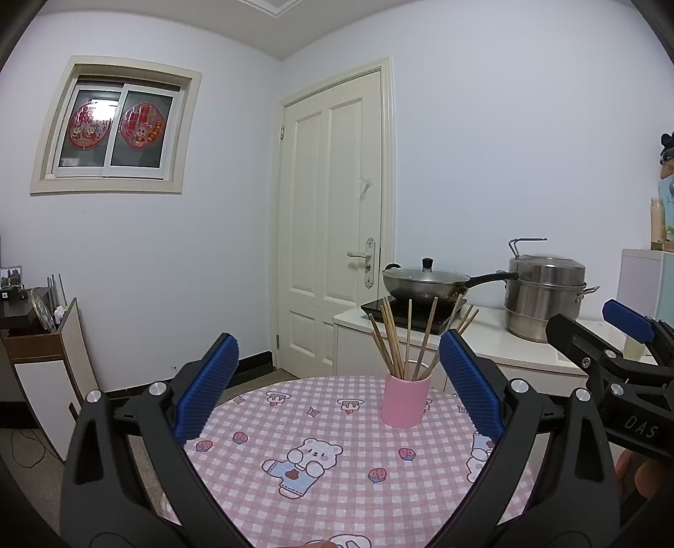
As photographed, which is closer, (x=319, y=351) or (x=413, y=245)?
(x=413, y=245)

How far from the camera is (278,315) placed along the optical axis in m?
1.818

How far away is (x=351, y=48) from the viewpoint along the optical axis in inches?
50.56

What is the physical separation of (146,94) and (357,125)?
1.382 m

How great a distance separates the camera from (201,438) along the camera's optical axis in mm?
311

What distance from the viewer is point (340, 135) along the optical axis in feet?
4.555

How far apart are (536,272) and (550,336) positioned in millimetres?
630

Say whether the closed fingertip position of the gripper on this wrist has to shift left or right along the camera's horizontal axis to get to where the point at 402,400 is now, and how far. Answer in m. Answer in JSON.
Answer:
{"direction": "right", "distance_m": 0.105}

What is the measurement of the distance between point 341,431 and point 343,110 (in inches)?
60.22

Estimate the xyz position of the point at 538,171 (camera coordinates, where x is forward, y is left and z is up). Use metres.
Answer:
(0.770, -0.791, 0.353)

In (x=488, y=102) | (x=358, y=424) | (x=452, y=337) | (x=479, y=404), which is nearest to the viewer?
(x=479, y=404)

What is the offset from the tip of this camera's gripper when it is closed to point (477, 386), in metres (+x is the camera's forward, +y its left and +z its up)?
(-0.054, -0.050, -0.010)

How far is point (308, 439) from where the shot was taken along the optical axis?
35.8 centimetres

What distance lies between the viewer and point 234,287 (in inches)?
64.82

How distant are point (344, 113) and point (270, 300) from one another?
136.8cm

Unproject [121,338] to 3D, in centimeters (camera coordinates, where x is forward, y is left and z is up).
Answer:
(105.4, 124.2, -44.7)

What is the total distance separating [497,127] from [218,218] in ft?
5.303

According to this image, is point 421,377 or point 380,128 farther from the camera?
point 380,128

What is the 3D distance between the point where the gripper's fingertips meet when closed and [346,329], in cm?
69.0

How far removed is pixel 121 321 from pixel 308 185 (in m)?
1.409

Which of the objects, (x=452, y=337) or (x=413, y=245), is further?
(x=413, y=245)

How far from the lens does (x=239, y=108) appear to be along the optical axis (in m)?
1.519

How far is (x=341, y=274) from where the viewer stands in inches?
56.33

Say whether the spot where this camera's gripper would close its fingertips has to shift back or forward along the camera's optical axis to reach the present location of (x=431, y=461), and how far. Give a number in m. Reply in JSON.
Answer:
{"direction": "forward", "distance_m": 0.162}

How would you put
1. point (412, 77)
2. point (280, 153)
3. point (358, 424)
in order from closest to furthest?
point (358, 424)
point (412, 77)
point (280, 153)

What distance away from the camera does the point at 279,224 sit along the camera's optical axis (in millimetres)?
1747

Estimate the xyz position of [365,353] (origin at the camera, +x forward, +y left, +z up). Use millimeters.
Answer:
(750, -80, -281)
